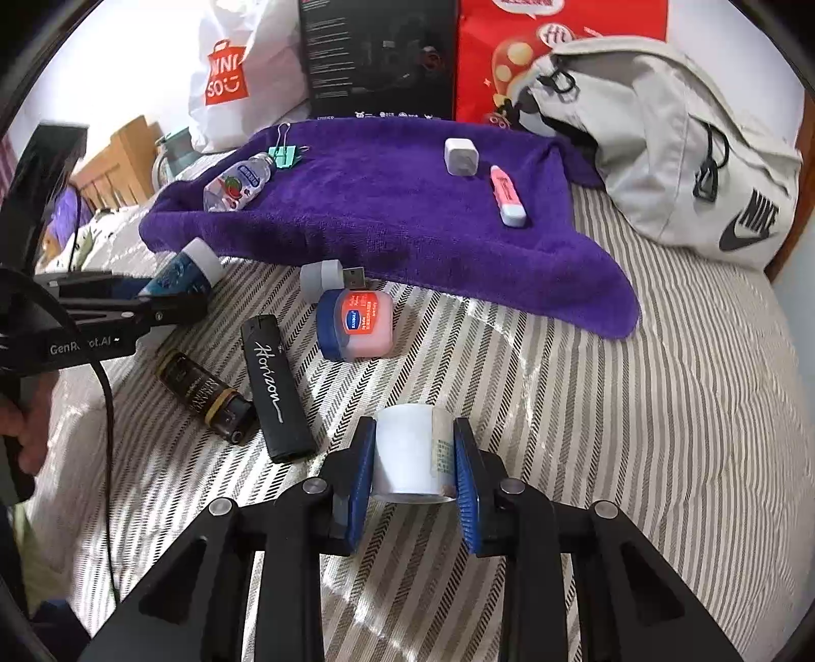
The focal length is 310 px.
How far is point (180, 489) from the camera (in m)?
0.11
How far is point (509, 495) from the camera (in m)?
0.07
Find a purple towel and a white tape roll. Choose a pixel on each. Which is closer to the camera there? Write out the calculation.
Purple towel: at (372, 198), depth ~ 22.2 cm
White tape roll: at (414, 458), depth ~ 9.4 cm
Depths: 9.4 < 22.2
Closer: white tape roll
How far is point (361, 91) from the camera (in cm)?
30.7
